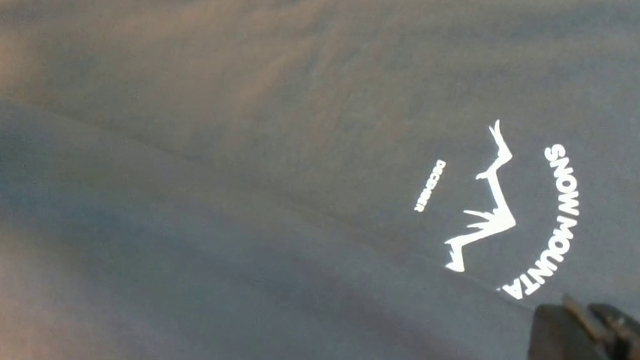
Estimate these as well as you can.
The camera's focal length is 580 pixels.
Query: How far away from the viewer does the surface at <407, 242> sit (metres)? Digits only.
Result: 0.285
Query: How far away from the viewer does the surface at <485, 283> sit (metres)? Digits only.
Result: 0.273
Query: How far away from the viewer does the surface at <535, 55> sit (metres)? Digits only.
Result: 0.294
Query: How far away from the viewer does the surface at <401, 165> sit (metres)? Digits only.
Result: 0.294
Query: How far away from the viewer does the surface at <599, 143> sit (metres)? Digits only.
Result: 0.279
